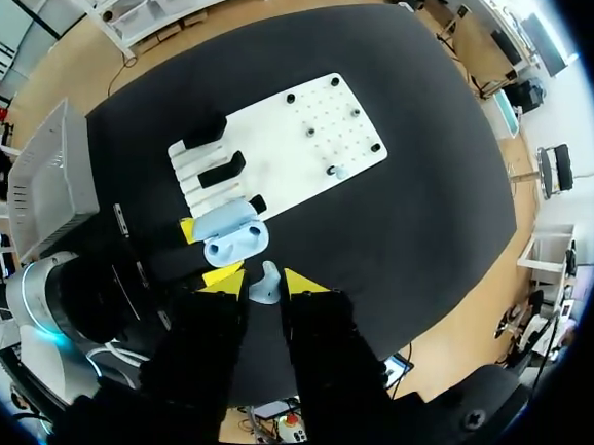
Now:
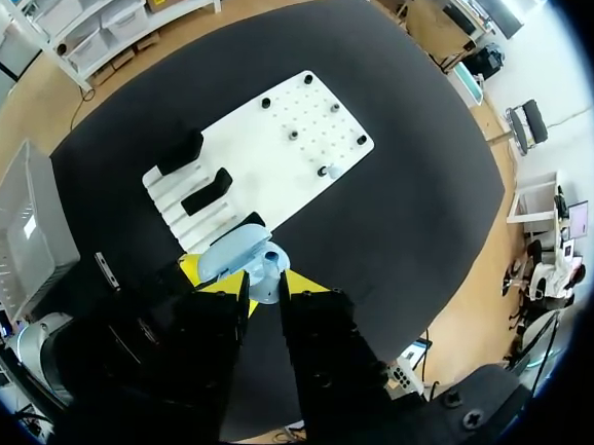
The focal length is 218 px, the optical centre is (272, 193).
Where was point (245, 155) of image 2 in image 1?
[262, 143]
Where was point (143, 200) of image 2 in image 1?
[165, 168]
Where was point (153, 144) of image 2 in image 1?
[183, 120]
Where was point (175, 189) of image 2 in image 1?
[195, 163]
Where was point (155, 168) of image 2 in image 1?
[181, 141]
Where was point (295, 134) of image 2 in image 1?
[312, 131]
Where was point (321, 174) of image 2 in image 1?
[329, 172]
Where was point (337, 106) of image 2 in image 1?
[358, 111]
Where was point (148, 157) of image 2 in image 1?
[176, 131]
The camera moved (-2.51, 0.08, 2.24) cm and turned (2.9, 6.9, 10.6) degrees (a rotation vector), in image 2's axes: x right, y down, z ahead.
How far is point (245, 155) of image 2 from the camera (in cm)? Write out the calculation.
Match in image 1: (262, 143)
Lens distortion: small
Without the rotation = (262, 143) rotated by (-2.9, -6.9, -10.6) degrees = (228, 159)
Disparity in x = 228 - 245 = -17 px
Pixels from centre = 228 - 272 = -44 px
Depth = (focal length * move right - pixels from centre * move ahead) / disparity = (218 * (-2.51) - (-44) * 2.24) / (-17) = (-547.18 - (-98.56)) / (-17) = -448.62 / (-17) = 26.4 cm
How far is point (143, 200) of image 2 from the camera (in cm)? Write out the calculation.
Match in image 1: (165, 168)
Lens distortion: too large to triangulate
Depth ~ 26.1 cm
